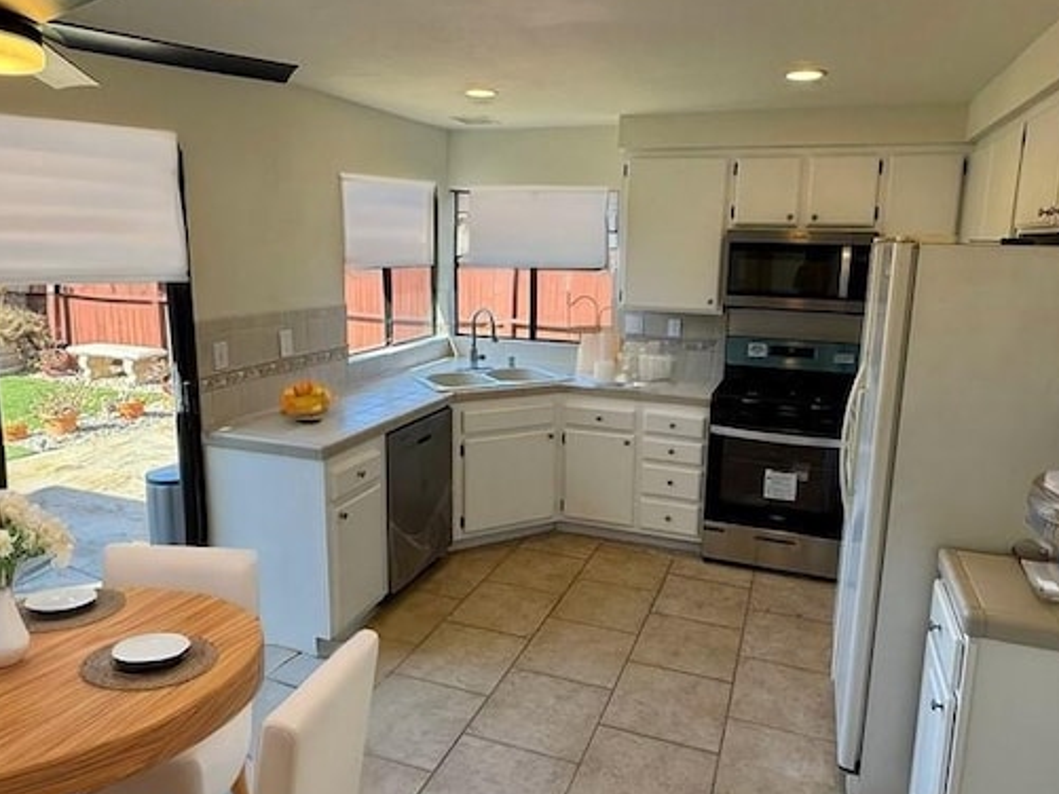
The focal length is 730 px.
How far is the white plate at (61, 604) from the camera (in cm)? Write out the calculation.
Edges: (23, 608), (99, 595)
Physical span ~ 19.5 cm
Apparent span = sqrt((99 - 23)**2 + (608 - 595)**2) = 77 px
Distance from the camera = focal length * physical span / apparent span = 730 * 19.5 / 77 = 184.9 cm
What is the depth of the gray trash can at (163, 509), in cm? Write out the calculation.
Edges: (162, 467), (167, 545)
Physical span ~ 34.0 cm
Apparent span = sqrt((167 - 162)**2 + (545 - 467)**2) = 78 px
Distance from the camera = focal length * physical span / apparent span = 730 * 34.0 / 78 = 318.2 cm
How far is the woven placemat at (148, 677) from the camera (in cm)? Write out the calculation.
Edges: (80, 674), (216, 656)
Physical span ~ 29.5 cm
Apparent span = sqrt((216 - 80)**2 + (674 - 656)**2) = 137 px
Distance from the camera = focal length * physical span / apparent span = 730 * 29.5 / 137 = 157.2 cm
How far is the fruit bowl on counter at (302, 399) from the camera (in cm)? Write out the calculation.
Edges: (279, 402), (332, 402)
Physical span ~ 24.0 cm
Apparent span = 332 - 279 = 53 px
Distance from the camera = focal length * physical span / apparent span = 730 * 24.0 / 53 = 330.6 cm
